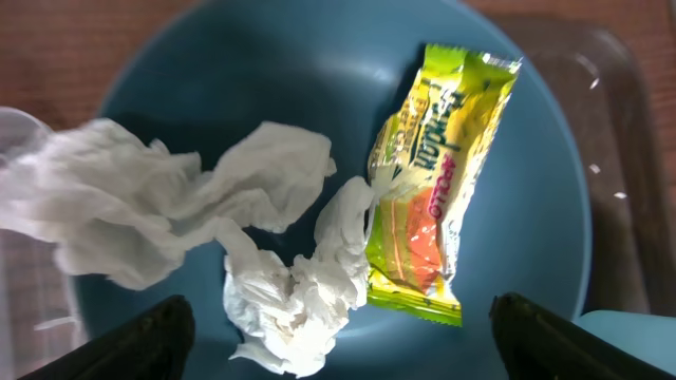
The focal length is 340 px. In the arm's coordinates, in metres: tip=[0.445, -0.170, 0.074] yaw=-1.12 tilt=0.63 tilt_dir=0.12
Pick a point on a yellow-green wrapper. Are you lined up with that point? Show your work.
Yellow-green wrapper: at (435, 136)
Going straight down, the gripper lands at: (311, 288)
Gap right in the picture ≈ 0.061 m
Gap up in the picture ≈ 0.071 m
Picture right, in the arm's axes = (cos(yaw), sin(yaw)) = (cos(-1.12), sin(-1.12)) = (0.436, -0.900)
Picture up, in the arm's axes = (-sin(yaw), cos(yaw)) = (0.900, 0.436)
Move = gap right · picture right + gap up · picture up = 0.061 · (0.436, -0.900) + 0.071 · (0.900, 0.436) = (0.090, -0.024) m
New position = tip + move = (0.445, -0.170) + (0.090, -0.024) = (0.535, -0.194) m
Length of the move = √(0.090² + (-0.024)²) = 0.093 m
Lined up (within 0.02 m)? 0.093 ≥ 0.02, so no
